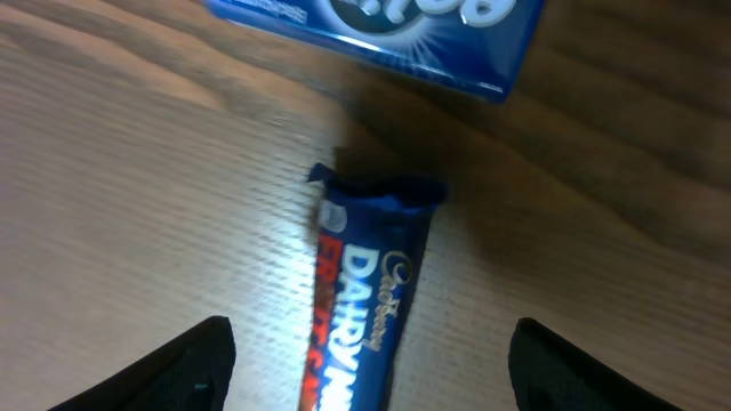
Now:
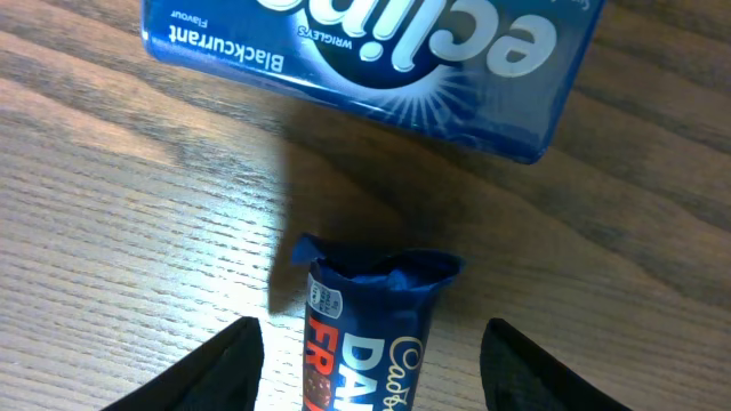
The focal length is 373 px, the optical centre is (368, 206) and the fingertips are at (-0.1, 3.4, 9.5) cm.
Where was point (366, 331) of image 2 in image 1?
[363, 243]
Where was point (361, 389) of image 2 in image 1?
[357, 295]
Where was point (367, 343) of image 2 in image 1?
[364, 253]
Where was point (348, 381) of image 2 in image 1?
[347, 288]
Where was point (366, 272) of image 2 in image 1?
[365, 193]
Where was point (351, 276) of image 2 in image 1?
[352, 196]
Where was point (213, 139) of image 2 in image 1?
[254, 89]
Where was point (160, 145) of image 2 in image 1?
[212, 93]
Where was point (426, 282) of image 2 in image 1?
[415, 205]
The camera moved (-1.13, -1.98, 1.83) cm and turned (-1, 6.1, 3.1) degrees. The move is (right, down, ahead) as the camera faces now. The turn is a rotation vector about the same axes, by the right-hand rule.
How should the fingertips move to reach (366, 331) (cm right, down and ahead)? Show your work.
In image 1: (363, 243)
Lens distortion: small
Without the rotation = (363, 243) rotated by (1, -6.1, -3.1) degrees = (325, 238)
Disparity in y = 238 - 331 = -93 px
Pixels from centre = 238 - 206 = 32 px
Depth = (focal length · move down - pixels from centre · move ahead) / disparity = (373 · (-1.98) - 32 · 1.83) / (-93) = (-738.54 - 58.56) / (-93) = -797.1 / (-93) = 8.6 cm
Right of the camera = (x - centre x) · depth / focal length = (366 - 368) · 8.6 / 373 = 0.0 cm
Down from the camera = (y - centre y) · depth / focal length = (331 - 206) · 8.6 / 373 = 2.9 cm
From the fingertips = (right, down, depth) - fingertips = (0.0, 2.9, 8.6) - (-0.1, 3.4, 9.5) = (0.1, -0.5, -0.9) cm
If I closed now, would that point be between the fingertips? yes
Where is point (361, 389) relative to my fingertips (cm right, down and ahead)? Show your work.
In image 1: (357, 295)
Lens distortion: small
Without the rotation = (357, 295) rotated by (1, -6.1, -3.1) degrees = (322, 290)
Disparity in y = 290 - 389 = -99 px
Pixels from centre = 290 - 206 = 84 px
Depth = (focal length · move down - pixels from centre · move ahead) / disparity = (373 · (-1.98) - 84 · 1.83) / (-99) = (-738.54 - 153.72) / (-99) = -892.26 / (-99) = 9.0 cm
Right of the camera = (x - centre x) · depth / focal length = (361 - 368) · 9.0 / 373 = -0.2 cm
Down from the camera = (y - centre y) · depth / focal length = (389 - 206) · 9.0 / 373 = 4.4 cm
From the fingertips = (right, down, depth) - fingertips = (-0.2, 4.4, 9.0) - (-0.1, 3.4, 9.5) = (-0.1, 1.0, -0.5) cm
If I closed now, would that point be between the fingertips? yes
